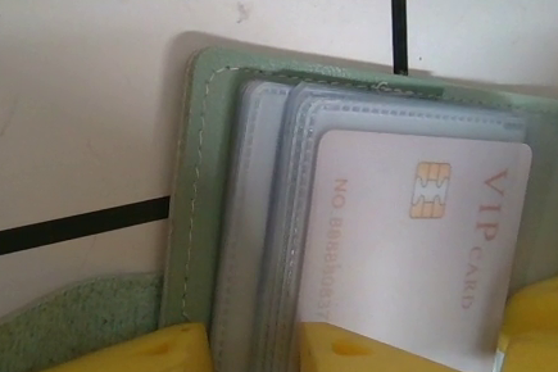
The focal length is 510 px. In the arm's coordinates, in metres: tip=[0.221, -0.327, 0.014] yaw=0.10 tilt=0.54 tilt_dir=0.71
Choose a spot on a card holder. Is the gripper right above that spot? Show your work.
Card holder: pixel (185, 196)
Where the gripper would land: (250, 345)
Error right in the picture ≈ -0.011 m
Error up in the picture ≈ 0.028 m
Picture right, in the arm's axes = (cos(yaw), sin(yaw)) = (cos(0.10), sin(0.10)) = (0.995, 0.100)
Picture up, in the arm's axes = (-sin(yaw), cos(yaw)) = (-0.100, 0.995)
Move = error right × picture right + error up × picture up = -0.011 × (0.995, 0.100) + 0.028 × (-0.100, 0.995) = (-0.014, 0.027) m
New position = tip + move = (0.221, -0.327) + (-0.014, 0.027) = (0.207, -0.300) m
Distance to move = √((-0.014)² + 0.027²) = 0.030 m
Lined up (within 0.02 m)? 0.030 ≥ 0.02, so no
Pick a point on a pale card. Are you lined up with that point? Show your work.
Pale card: pixel (418, 236)
Where the gripper would land: (250, 345)
Error right in the picture ≈ 0.034 m
Error up in the picture ≈ 0.018 m
Picture right, in the arm's axes = (cos(yaw), sin(yaw)) = (cos(0.10), sin(0.10)) = (0.995, 0.100)
Picture up, in the arm's axes = (-sin(yaw), cos(yaw)) = (-0.100, 0.995)
Move = error right × picture right + error up × picture up = 0.034 × (0.995, 0.100) + 0.018 × (-0.100, 0.995) = (0.032, 0.021) m
New position = tip + move = (0.221, -0.327) + (0.032, 0.021) = (0.253, -0.306) m
Distance to move = √(0.032² + 0.021²) = 0.038 m
Lined up (within 0.02 m)? 0.038 ≥ 0.02, so no
